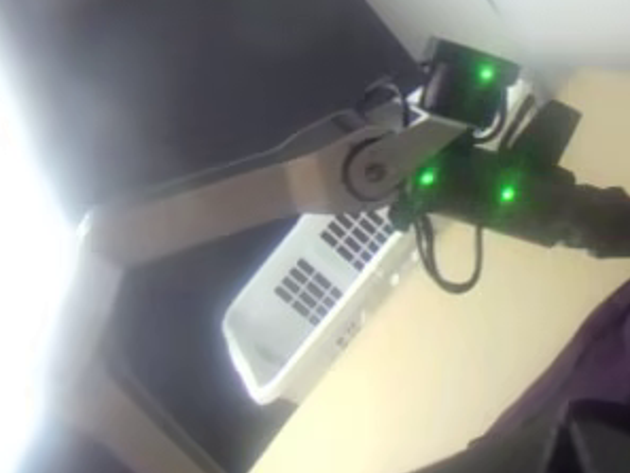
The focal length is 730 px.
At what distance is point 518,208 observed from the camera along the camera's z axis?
1.640 feet

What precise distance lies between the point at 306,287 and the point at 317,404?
442 mm

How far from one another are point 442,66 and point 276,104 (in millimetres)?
1324

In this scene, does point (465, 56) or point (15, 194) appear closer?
point (465, 56)

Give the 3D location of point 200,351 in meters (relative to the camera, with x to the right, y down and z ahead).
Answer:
(-0.288, 0.270, 1.754)

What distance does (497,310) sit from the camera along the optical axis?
0.745m

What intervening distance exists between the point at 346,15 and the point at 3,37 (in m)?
0.865

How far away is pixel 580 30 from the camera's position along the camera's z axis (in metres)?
1.092

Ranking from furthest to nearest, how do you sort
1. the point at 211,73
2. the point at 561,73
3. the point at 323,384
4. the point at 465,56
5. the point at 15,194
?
the point at 211,73, the point at 15,194, the point at 561,73, the point at 323,384, the point at 465,56

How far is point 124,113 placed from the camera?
1693 mm

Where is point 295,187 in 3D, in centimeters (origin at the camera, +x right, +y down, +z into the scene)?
(-1.5, -3.6, 55.0)

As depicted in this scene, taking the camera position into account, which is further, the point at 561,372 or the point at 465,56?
the point at 561,372

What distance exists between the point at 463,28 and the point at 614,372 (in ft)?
3.393

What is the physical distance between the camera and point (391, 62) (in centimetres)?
184.2

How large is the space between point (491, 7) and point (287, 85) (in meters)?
0.646

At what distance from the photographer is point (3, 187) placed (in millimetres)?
1476

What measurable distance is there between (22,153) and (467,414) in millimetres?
1184

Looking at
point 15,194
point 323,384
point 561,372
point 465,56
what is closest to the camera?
point 465,56

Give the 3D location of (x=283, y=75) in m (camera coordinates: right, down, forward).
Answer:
(-0.091, -0.392, 1.784)

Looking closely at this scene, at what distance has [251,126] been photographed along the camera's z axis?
178.1 cm

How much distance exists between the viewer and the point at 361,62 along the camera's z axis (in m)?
1.827

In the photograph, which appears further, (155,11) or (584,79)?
(155,11)

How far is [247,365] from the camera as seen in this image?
1048mm
